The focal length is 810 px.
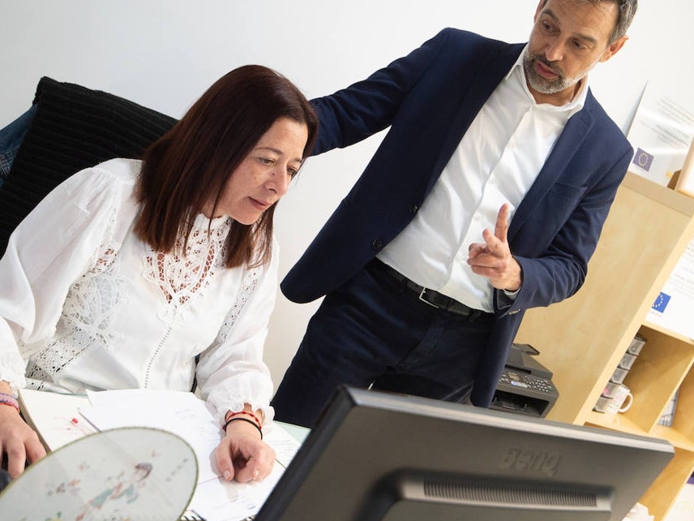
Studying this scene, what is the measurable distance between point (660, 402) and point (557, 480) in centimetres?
282

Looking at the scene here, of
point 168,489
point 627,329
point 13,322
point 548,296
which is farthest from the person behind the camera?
point 627,329

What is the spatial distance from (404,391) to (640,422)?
5.71 ft

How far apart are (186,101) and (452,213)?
0.91 meters

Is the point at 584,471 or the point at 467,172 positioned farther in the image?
the point at 467,172

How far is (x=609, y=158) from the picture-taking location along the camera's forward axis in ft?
6.87

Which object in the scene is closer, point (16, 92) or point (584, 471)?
point (584, 471)

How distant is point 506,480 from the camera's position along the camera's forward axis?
2.41 feet

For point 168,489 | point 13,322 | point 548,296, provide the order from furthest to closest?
point 548,296
point 13,322
point 168,489

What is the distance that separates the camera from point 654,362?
134 inches

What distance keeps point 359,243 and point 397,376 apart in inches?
14.9

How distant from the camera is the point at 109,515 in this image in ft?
2.18

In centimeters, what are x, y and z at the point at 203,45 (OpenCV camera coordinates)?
(-42, -63, 237)

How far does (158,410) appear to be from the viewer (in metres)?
1.26

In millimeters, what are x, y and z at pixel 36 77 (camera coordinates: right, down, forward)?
(-852, -502, 2225)

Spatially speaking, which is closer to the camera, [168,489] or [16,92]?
[168,489]

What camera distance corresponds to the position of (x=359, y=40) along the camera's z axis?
2.63m

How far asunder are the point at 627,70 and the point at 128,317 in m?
2.51

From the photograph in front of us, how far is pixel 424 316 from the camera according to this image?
79.3 inches

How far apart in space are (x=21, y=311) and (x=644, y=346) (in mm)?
2885

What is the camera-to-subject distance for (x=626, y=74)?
3.24 meters

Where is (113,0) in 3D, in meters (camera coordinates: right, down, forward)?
(-0.64, -0.72, 2.24)

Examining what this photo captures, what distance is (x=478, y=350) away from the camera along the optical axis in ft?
6.81
